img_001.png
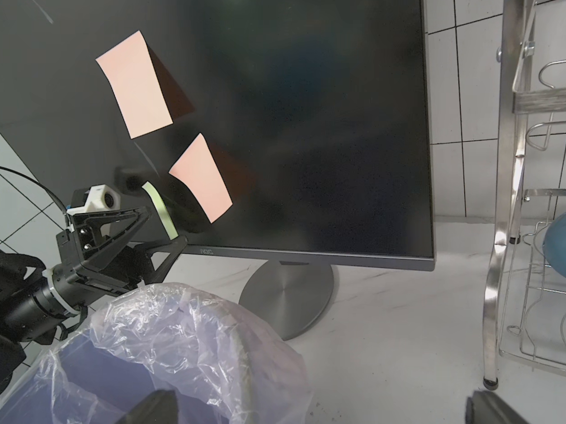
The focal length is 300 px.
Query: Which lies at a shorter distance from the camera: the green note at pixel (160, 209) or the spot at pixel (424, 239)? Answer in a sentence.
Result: That would be the spot at pixel (424, 239).
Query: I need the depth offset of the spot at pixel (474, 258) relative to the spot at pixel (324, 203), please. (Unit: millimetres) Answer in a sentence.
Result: The spot at pixel (474, 258) is farther by 151mm.
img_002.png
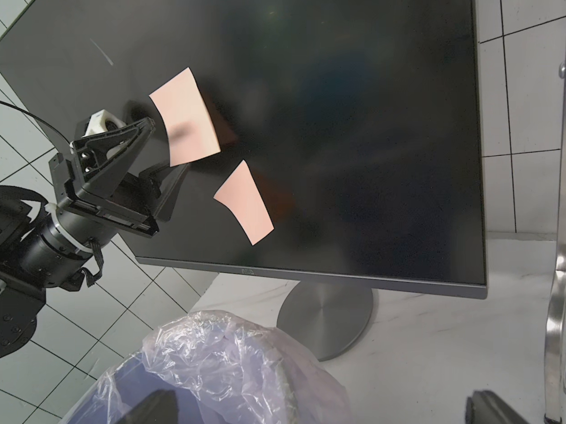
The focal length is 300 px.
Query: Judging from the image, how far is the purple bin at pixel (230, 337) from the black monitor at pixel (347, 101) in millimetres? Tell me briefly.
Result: Approximately 198mm.
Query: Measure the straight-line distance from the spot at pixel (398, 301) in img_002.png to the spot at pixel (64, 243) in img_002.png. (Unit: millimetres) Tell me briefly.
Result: Roughly 467mm in a straight line.
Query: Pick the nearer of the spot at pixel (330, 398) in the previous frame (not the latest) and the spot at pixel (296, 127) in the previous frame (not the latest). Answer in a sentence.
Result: The spot at pixel (296, 127) in the previous frame (not the latest) sits closer.
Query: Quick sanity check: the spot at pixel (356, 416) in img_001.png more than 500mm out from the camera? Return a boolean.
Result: False
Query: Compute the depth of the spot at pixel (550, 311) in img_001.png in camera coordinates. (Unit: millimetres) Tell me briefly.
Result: Estimated at 352mm.
